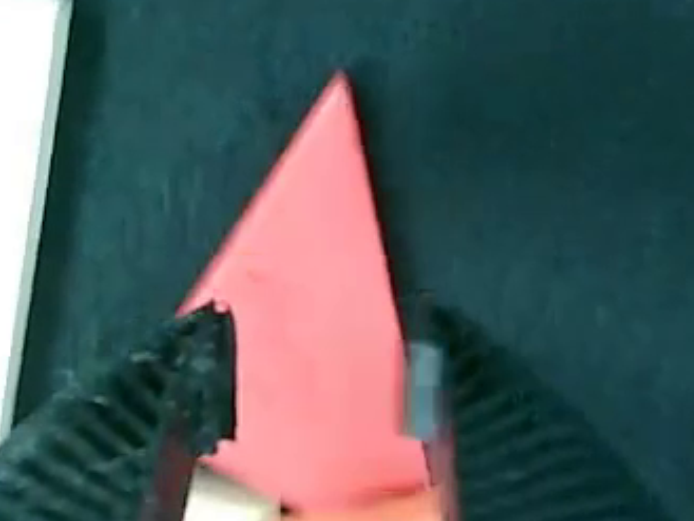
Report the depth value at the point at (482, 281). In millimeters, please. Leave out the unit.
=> 165
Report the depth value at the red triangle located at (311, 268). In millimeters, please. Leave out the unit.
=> 158
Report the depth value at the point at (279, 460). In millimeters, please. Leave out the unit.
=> 170
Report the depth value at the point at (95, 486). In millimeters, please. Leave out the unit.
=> 95
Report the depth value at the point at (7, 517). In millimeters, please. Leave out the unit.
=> 90
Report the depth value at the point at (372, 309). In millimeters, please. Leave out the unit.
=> 161
